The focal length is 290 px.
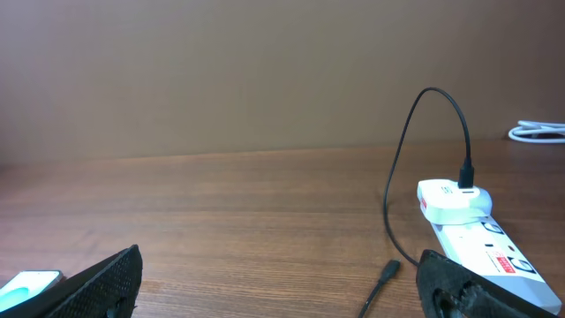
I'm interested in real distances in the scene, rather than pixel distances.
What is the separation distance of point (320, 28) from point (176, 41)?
0.291 metres

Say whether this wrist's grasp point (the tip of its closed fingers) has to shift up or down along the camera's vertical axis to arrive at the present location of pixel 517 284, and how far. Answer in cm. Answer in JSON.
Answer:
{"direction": "down", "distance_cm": 7.5}

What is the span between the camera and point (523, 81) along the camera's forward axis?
507mm

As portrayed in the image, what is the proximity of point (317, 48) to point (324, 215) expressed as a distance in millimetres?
318

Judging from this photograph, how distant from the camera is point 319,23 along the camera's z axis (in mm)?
519

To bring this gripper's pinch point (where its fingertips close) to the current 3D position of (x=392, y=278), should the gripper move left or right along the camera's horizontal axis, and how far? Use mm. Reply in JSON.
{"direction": "right", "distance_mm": 119}

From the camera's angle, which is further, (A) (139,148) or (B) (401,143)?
(A) (139,148)

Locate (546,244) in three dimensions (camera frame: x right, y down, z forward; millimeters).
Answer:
(293, 94, 311)

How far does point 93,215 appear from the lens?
19.66 inches

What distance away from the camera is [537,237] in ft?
1.057

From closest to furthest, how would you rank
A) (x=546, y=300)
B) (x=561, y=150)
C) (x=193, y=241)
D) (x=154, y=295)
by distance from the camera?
1. (x=546, y=300)
2. (x=154, y=295)
3. (x=193, y=241)
4. (x=561, y=150)

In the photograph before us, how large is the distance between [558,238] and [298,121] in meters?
0.433

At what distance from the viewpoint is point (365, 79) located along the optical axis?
0.550 m

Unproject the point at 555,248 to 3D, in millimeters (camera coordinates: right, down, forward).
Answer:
(296, 97, 305)

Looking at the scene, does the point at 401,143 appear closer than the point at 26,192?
Yes

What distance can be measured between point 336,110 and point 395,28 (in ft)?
0.589

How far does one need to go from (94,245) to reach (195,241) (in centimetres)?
15.9

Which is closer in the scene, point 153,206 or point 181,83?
point 153,206

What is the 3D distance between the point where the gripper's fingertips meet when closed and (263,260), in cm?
27.0

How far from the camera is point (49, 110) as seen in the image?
705mm

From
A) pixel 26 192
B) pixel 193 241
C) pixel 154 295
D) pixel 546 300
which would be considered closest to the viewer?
pixel 546 300

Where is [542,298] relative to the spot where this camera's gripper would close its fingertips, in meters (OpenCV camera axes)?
(0.217, 0.080, 0.140)

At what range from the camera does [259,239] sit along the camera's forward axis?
0.383 m

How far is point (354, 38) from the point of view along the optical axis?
521 millimetres

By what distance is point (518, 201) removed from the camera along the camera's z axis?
380mm

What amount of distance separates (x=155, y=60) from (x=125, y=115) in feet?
0.536

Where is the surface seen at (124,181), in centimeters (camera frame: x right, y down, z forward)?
(-32.9, 4.9, 60.5)
